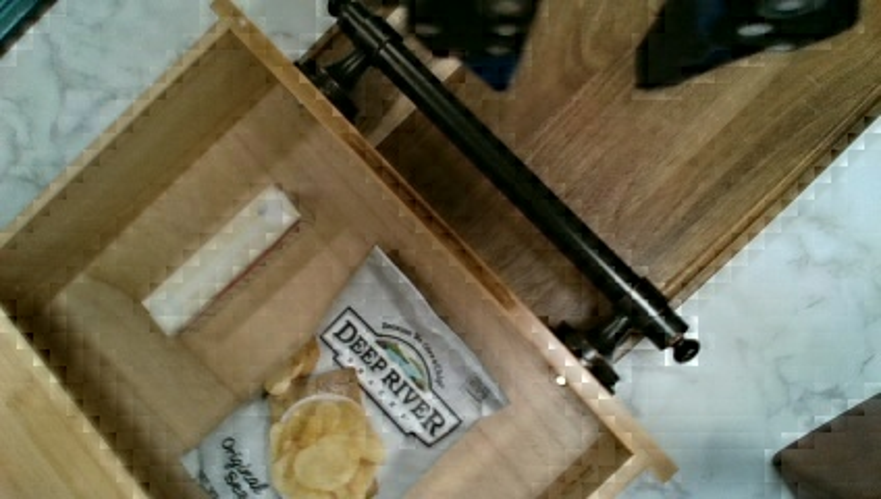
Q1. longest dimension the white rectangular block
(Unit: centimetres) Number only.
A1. 11.2

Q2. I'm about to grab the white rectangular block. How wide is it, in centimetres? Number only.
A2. 3.1

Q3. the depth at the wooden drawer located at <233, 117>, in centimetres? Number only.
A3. 44.8

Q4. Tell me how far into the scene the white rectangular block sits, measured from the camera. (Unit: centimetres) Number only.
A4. 41.0

